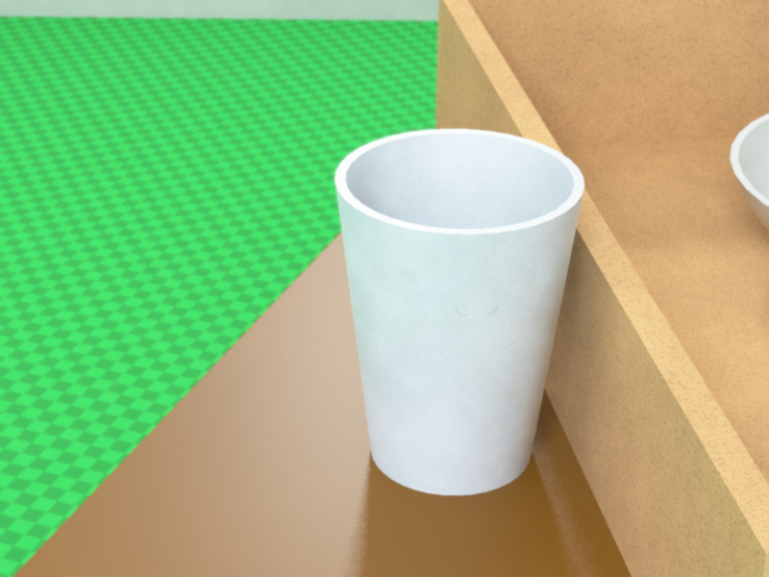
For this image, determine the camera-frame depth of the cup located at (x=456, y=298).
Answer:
around 50.4 centimetres
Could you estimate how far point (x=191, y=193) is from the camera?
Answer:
around 241.4 centimetres
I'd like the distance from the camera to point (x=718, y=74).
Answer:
around 77.5 centimetres
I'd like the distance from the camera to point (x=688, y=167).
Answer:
around 76.2 centimetres
